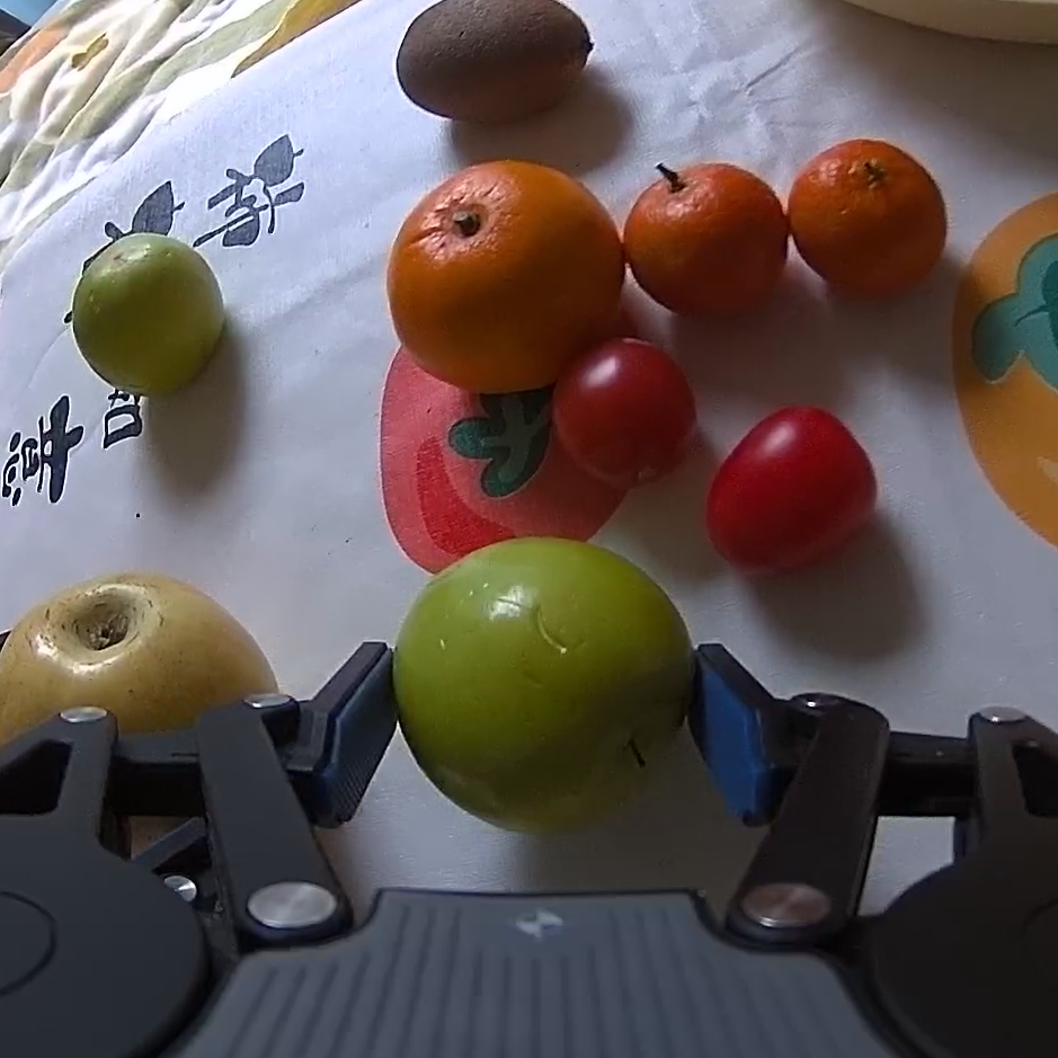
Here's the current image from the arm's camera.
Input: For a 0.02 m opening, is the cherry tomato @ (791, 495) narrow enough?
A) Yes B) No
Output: B) No
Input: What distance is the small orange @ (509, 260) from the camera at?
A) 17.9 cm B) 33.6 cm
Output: A) 17.9 cm
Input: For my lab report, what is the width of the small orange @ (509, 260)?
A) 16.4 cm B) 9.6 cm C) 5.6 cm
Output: C) 5.6 cm
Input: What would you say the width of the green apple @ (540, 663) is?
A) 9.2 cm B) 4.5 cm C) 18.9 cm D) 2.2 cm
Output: B) 4.5 cm
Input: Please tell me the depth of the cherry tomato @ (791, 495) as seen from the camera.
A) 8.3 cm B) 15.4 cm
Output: B) 15.4 cm
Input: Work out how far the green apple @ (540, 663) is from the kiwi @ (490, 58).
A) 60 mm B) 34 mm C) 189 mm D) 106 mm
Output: C) 189 mm
